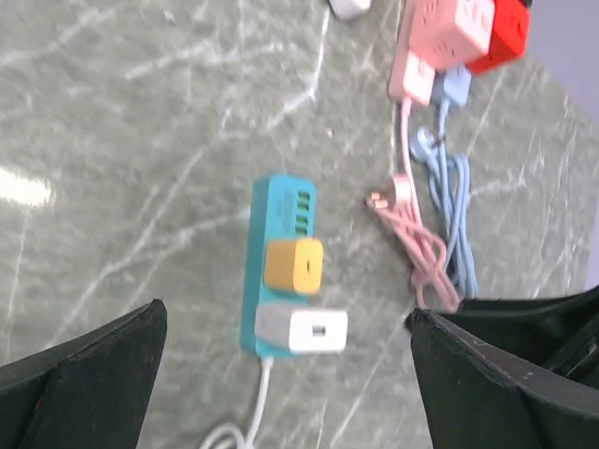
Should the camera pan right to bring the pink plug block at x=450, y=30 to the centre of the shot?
Yes.
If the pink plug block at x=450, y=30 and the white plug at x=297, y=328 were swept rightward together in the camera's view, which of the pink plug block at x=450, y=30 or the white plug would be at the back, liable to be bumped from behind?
The white plug.
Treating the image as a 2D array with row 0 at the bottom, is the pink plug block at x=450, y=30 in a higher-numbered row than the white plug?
Yes.
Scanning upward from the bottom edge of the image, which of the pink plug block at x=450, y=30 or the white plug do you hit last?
The pink plug block.
